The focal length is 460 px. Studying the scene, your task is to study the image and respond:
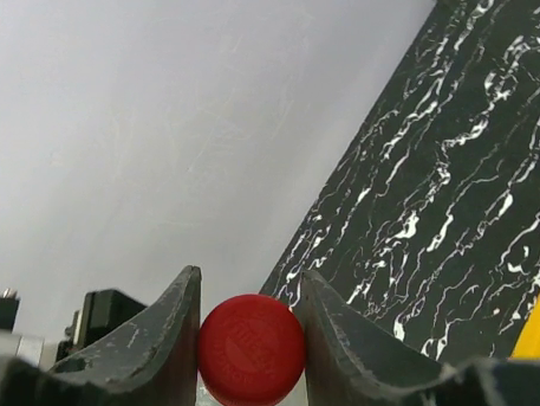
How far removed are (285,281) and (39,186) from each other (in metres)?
0.425

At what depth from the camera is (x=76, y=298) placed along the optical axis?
2.570 ft

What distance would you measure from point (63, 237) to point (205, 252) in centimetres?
24.1

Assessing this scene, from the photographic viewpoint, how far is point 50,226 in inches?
28.90

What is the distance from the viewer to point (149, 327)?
9.3 cm

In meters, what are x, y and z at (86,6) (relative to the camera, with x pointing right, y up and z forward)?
(-0.262, 0.280, 0.662)

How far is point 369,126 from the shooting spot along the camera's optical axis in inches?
31.44

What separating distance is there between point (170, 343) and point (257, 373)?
4.1 cm

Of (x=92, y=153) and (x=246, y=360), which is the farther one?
(x=92, y=153)

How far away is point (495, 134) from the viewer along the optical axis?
0.572m

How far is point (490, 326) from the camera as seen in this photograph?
46.5 cm

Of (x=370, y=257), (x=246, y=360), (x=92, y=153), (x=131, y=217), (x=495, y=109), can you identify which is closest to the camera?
(x=246, y=360)

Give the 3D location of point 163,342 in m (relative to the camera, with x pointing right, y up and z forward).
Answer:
(-0.020, -0.026, 0.086)

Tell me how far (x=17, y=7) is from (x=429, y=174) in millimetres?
609

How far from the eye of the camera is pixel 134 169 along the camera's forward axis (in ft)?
2.470

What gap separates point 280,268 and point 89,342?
60.4 centimetres

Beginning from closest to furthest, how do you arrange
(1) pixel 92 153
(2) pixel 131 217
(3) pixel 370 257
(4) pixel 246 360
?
(4) pixel 246 360
(3) pixel 370 257
(1) pixel 92 153
(2) pixel 131 217

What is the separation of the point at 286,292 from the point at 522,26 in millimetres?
513

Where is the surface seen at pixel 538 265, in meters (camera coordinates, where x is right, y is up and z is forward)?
(0.264, -0.062, 0.455)

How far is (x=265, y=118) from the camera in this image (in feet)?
2.629

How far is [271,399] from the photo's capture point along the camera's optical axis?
120 mm

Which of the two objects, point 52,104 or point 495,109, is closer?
point 495,109

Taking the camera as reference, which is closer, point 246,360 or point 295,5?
point 246,360
